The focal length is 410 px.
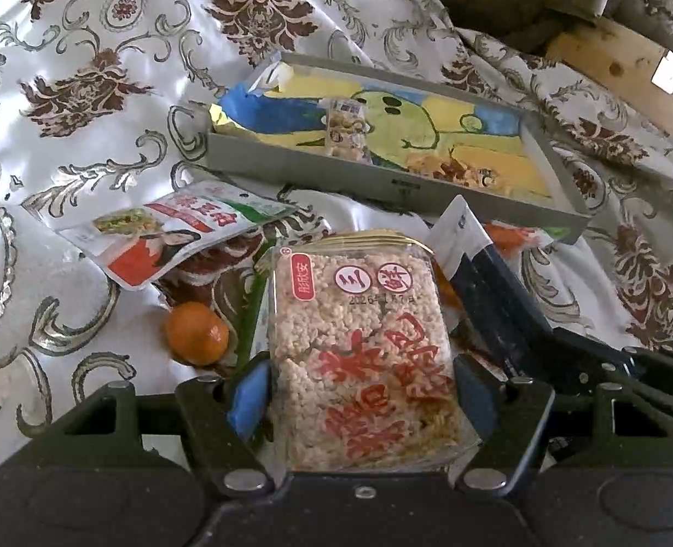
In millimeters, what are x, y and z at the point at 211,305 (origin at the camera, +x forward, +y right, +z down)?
(228, -72, 19)

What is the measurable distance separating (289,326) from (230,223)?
0.136 m

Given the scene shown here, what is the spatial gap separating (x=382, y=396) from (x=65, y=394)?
0.443ft

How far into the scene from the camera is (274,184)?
0.341 meters

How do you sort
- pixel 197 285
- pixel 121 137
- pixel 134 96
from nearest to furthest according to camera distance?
pixel 197 285
pixel 121 137
pixel 134 96

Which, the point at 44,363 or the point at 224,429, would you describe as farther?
the point at 44,363

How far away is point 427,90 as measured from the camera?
1.657 ft

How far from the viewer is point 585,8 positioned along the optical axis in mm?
497

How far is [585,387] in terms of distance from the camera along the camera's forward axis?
16.7 centimetres

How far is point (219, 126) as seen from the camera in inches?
12.43

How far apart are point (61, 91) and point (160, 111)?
0.458 ft

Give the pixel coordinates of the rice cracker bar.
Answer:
[367, 351]

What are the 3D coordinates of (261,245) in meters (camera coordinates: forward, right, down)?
(0.266, -0.049, -0.018)

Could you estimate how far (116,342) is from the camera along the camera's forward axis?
7.08 inches

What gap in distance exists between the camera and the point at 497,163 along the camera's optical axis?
439 mm

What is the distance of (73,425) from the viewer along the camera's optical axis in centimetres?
7.2

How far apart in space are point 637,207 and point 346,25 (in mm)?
489

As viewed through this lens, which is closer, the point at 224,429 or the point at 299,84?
the point at 224,429
